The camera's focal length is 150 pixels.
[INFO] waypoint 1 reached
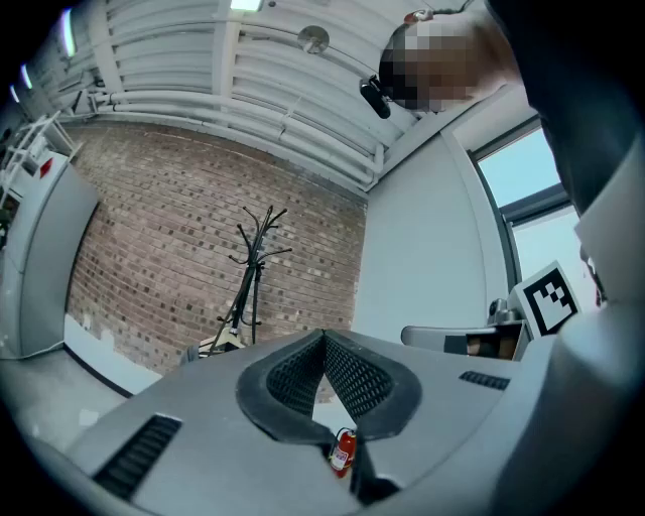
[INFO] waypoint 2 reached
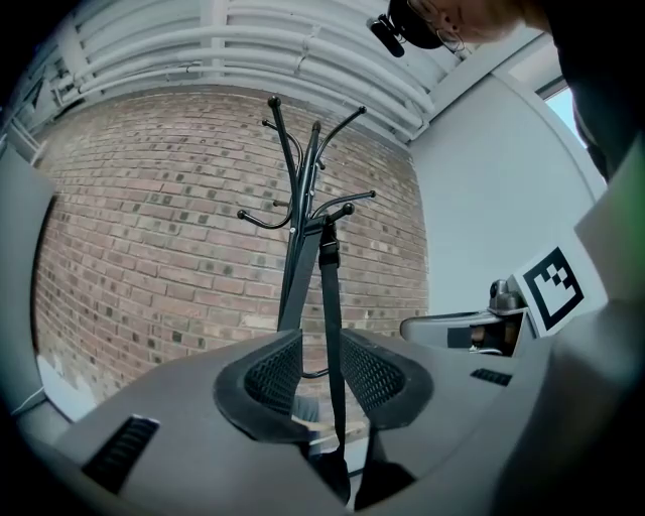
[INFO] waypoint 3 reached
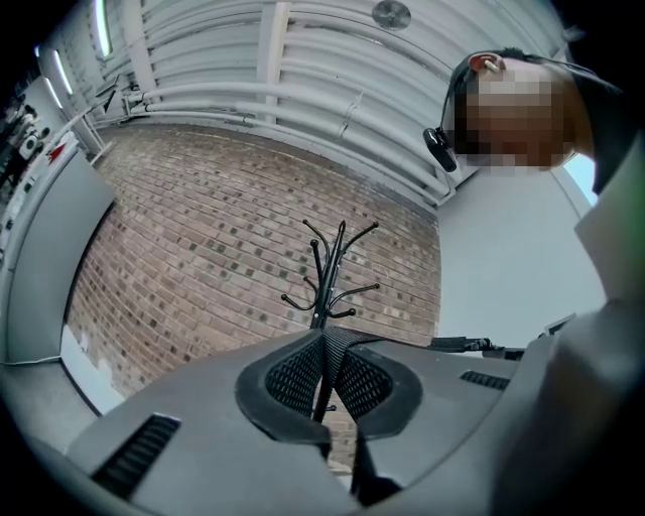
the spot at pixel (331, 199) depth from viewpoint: 1.012 meters.
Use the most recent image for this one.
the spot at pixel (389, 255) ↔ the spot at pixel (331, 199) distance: 0.556 meters.
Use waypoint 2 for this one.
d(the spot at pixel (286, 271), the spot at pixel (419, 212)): 1.141 meters.
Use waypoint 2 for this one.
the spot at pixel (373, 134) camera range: 1.025 meters.
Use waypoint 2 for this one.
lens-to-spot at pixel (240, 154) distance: 0.602 meters.
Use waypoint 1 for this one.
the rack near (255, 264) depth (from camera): 0.802 meters.
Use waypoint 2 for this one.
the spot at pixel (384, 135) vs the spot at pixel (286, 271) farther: The spot at pixel (384, 135).
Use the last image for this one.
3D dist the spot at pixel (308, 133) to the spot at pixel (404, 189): 0.978 meters.
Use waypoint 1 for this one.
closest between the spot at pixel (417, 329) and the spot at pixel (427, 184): The spot at pixel (417, 329).
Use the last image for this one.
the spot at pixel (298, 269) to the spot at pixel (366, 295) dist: 0.409 meters.
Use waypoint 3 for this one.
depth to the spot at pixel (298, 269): 0.792 meters.
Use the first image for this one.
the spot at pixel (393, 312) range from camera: 1.025 meters.
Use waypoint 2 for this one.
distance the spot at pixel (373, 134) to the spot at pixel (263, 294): 1.405 meters.
